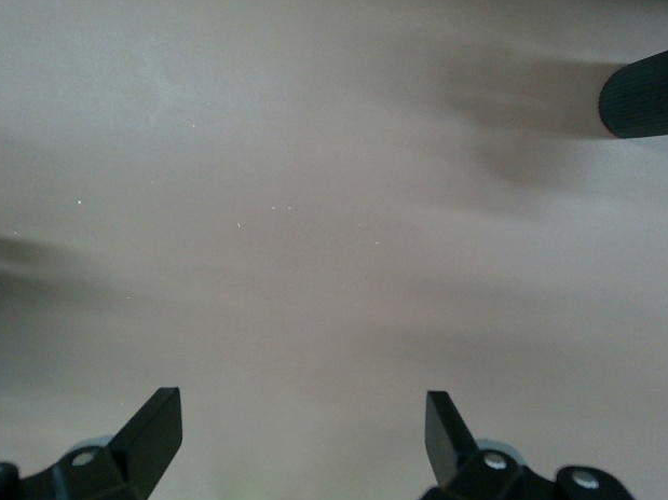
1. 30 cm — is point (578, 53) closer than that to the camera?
no
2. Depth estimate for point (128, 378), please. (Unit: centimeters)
62.8 cm.
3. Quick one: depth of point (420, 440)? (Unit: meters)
Approximately 0.652 m.
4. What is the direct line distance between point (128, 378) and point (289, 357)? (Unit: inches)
It comes to 9.7 in.
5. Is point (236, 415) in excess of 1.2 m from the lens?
no
